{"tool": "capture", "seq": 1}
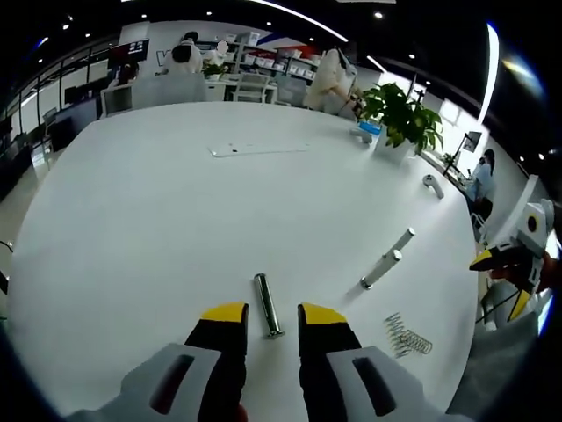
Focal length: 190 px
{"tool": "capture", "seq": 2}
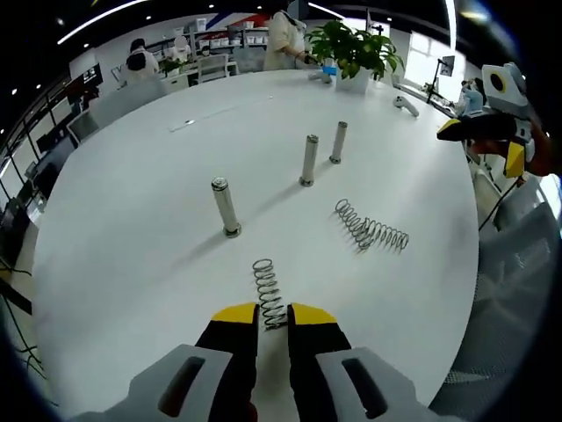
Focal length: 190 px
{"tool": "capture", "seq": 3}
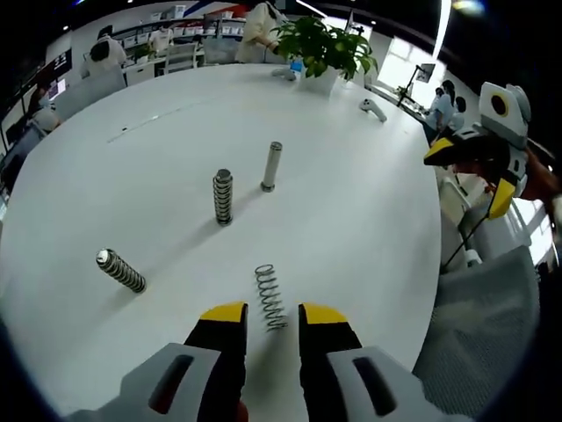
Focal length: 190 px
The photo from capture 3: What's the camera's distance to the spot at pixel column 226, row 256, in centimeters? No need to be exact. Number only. 16
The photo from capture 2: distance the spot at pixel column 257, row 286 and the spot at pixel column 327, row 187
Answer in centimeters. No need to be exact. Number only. 13
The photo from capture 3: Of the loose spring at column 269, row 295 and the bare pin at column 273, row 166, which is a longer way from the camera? bare pin
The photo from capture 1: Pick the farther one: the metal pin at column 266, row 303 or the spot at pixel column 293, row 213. spot at pixel column 293, row 213
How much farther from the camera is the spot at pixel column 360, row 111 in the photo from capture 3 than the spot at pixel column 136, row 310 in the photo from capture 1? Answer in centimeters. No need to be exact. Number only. 46
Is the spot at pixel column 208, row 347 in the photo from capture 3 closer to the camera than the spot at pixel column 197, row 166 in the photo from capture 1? Yes
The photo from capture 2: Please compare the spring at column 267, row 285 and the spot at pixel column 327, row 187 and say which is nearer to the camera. spring at column 267, row 285
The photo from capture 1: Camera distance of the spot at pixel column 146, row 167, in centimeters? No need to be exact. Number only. 26
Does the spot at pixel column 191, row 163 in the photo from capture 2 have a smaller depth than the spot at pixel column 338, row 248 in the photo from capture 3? No
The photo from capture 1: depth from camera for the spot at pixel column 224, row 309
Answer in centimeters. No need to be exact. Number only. 9
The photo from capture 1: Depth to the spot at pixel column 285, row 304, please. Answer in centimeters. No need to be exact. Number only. 16
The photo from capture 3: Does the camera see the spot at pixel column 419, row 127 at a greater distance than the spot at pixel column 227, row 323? Yes
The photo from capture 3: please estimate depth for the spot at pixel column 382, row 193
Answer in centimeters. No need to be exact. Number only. 26
